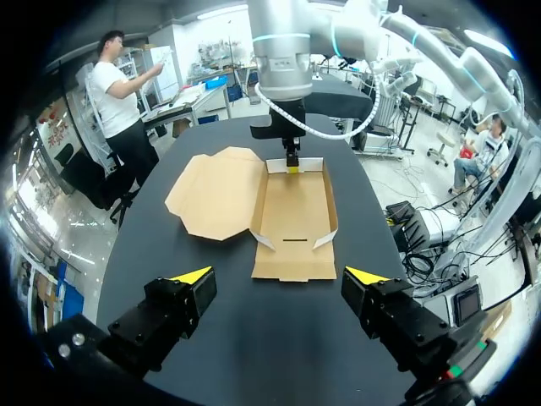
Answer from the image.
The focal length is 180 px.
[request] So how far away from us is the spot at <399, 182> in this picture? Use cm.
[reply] Roughly 146.0 cm.
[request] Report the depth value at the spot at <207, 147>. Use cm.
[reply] 57.7 cm or so.
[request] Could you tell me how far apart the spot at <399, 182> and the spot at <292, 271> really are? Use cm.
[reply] My estimate is 170.4 cm.
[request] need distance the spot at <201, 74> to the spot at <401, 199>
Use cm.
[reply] About 452.4 cm, straight-line.
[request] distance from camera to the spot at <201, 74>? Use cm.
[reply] 297.9 cm or so.
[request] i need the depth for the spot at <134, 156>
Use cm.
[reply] About 93.3 cm.
